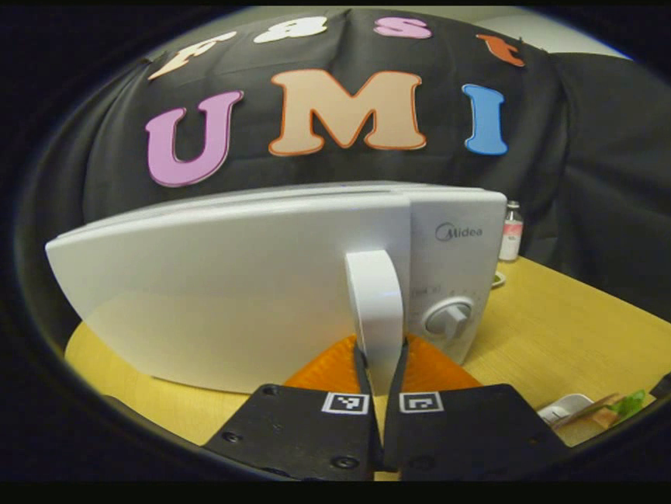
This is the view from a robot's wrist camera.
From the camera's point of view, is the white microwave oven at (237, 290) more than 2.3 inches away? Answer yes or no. Yes
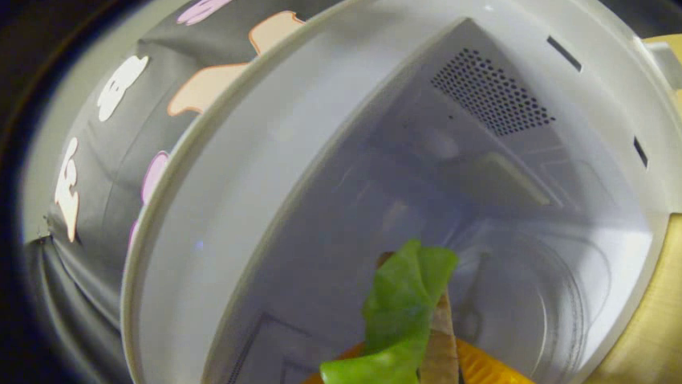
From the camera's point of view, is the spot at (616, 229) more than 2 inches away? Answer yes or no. Yes
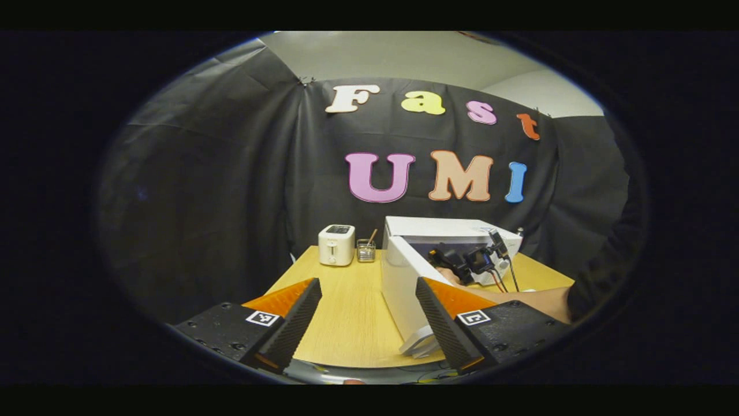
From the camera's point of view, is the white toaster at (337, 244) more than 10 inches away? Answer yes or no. Yes
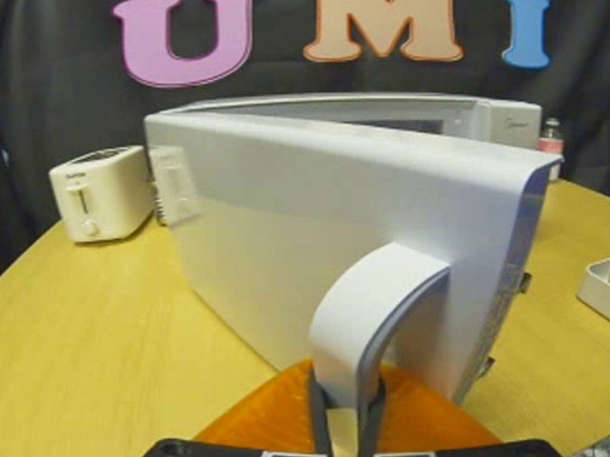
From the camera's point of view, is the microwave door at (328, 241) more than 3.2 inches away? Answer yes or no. Yes
